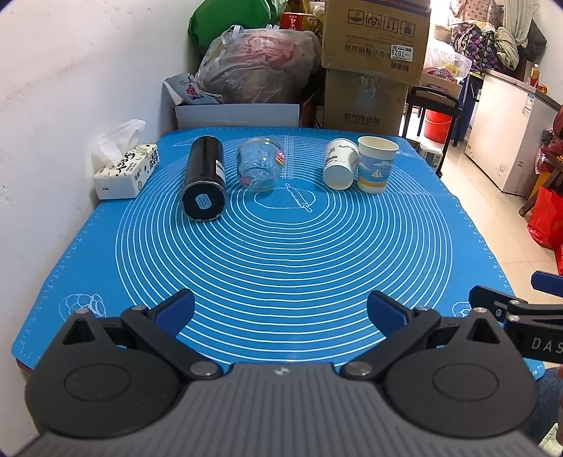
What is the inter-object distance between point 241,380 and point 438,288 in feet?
1.004

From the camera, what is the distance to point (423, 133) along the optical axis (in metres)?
2.092

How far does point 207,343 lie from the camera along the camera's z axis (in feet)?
0.758

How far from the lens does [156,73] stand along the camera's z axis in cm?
55.9

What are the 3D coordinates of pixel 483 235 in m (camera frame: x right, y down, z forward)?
(1.044, 0.028, 1.074)

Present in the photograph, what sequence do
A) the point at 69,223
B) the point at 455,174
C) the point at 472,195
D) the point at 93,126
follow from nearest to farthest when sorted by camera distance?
1. the point at 69,223
2. the point at 93,126
3. the point at 472,195
4. the point at 455,174

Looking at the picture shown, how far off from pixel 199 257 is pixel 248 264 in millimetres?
65

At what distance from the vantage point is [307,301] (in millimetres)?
274

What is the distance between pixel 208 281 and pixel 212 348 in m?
0.085

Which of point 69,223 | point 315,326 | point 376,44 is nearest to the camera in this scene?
point 315,326

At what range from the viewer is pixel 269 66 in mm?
636

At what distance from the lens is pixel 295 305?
10.59 inches

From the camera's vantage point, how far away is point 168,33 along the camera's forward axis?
0.548m

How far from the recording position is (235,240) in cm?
34.2

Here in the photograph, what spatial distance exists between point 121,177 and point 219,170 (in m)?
0.185

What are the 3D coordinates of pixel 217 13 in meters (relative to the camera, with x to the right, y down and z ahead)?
(-0.208, -0.693, 0.609)

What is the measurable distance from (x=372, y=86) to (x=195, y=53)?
0.641m

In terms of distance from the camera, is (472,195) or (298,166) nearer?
(298,166)

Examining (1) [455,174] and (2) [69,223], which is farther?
(1) [455,174]

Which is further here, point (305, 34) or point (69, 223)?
point (305, 34)

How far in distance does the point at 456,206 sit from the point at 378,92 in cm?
41.5

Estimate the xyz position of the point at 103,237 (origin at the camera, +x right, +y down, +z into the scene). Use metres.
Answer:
(-0.278, 0.012, 0.337)

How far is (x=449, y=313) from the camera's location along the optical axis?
25.3 centimetres
